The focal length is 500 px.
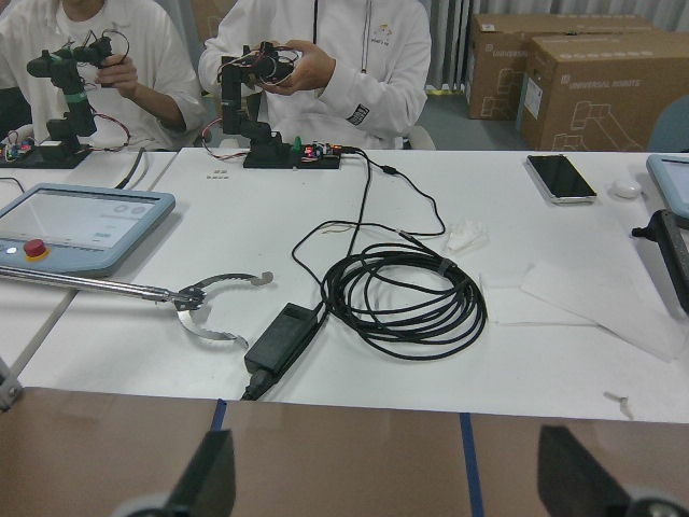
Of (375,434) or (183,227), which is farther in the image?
(183,227)

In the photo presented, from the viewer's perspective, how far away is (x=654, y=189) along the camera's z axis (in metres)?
0.91

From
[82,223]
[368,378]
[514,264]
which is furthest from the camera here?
[82,223]

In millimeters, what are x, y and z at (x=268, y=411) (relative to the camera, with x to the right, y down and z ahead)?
(-76, 150, 488)

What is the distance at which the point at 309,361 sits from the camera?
632mm

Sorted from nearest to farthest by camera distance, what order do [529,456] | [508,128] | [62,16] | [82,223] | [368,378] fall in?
[529,456]
[368,378]
[82,223]
[62,16]
[508,128]

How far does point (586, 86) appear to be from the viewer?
227.8cm

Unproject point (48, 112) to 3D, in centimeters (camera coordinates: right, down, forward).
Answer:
(-82.5, -40.5, 138.2)

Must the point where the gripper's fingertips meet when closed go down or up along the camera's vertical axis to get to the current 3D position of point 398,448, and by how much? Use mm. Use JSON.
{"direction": "down", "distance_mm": 115}

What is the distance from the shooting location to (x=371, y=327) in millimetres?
659

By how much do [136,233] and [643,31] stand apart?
9.030 ft

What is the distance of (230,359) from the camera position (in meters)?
0.64

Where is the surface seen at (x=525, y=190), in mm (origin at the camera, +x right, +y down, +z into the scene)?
(329, -126, 921)

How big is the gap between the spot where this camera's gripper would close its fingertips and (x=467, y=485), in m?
0.31

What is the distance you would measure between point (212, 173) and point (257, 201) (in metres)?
0.15

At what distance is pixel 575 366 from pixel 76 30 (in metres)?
1.41

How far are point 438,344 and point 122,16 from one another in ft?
4.06

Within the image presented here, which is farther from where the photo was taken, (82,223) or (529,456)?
(82,223)

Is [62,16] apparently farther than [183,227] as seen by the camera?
Yes

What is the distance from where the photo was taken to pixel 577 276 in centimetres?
73.5

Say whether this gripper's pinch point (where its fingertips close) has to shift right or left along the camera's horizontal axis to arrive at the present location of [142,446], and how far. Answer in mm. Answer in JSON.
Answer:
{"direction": "left", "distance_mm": 201}

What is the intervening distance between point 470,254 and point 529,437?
1.204ft

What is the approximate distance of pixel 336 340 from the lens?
657 mm

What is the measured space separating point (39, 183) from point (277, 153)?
0.45 meters

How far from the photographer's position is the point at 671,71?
7.376 ft

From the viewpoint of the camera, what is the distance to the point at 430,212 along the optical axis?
34.49 inches

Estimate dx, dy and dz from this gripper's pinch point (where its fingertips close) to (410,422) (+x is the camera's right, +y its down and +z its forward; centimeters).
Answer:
(4.9, 9.8, 31.4)
